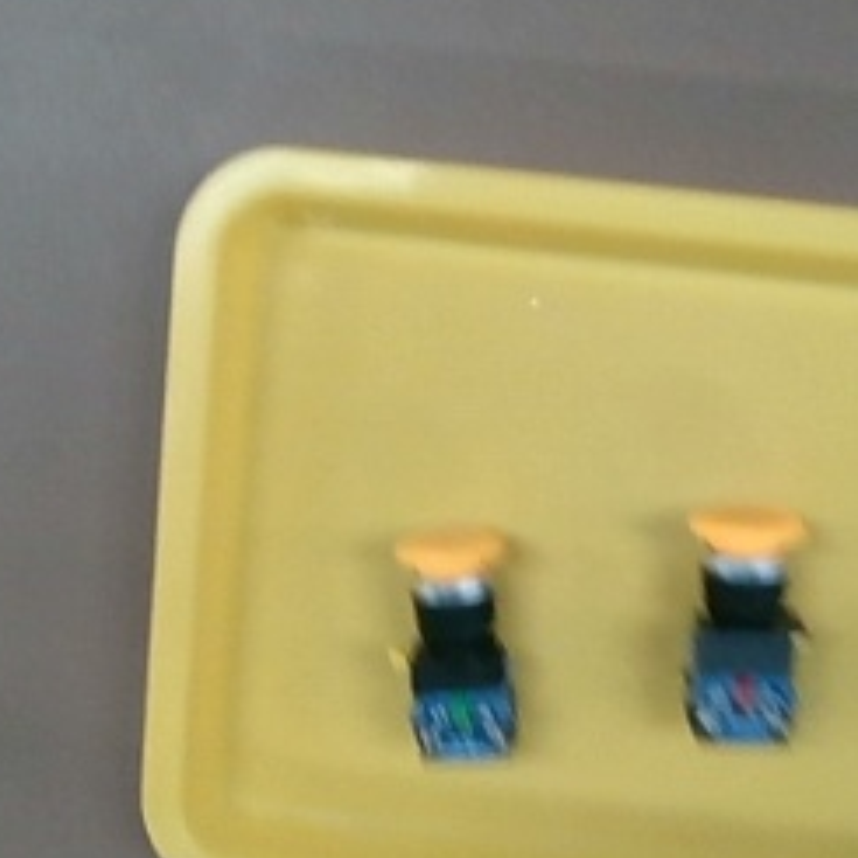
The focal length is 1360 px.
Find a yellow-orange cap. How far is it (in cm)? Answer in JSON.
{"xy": [737, 530], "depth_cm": 46.2}
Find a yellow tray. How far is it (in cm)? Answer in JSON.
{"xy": [565, 362], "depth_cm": 47.2}
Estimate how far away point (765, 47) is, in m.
0.445
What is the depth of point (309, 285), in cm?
47.3
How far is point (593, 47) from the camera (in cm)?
44.9
